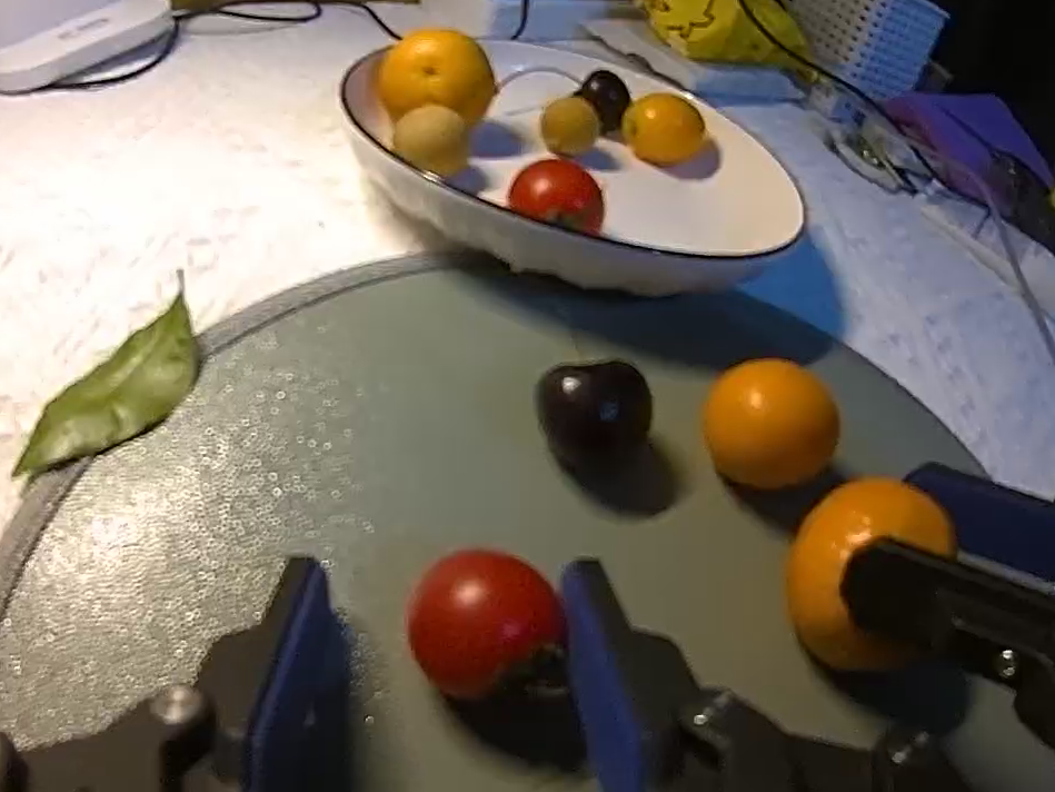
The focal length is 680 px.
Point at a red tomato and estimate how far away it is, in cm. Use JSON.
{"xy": [489, 626], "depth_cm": 10.7}
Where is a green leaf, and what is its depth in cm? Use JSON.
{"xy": [117, 397], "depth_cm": 15.0}
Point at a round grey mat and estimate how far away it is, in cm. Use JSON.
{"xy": [245, 492], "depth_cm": 14.2}
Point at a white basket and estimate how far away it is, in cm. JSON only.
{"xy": [867, 13], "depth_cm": 36.3}
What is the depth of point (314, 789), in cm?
10.6
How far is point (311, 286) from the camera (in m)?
0.19
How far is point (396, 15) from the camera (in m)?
0.37
